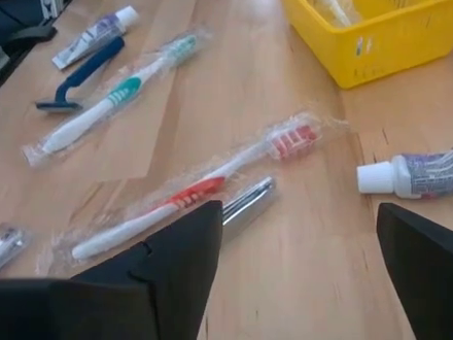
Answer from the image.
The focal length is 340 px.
What side-to-side motion aligns the claw with the blue razor at <78, 77>? Answer in centimeters. Format: JSON Positive means right.
Answer: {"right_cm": -19.0}
Say whether the green-and-white toothbrush at <113, 103> is less than 10 cm from the pincer tips. Format: JSON
Answer: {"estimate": false}
Please report the distance between the fingertips and the wrapped red-and-white toothbrush at <190, 192>. Answer in centimeters. Format: JSON
Answer: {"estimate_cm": 11.7}
how far is the blue razor at <78, 77> off the gripper line vertically in the hand cam
Answer in centimeters. Format: JSON Use signs: + is down.
Answer: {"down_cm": -1.7}
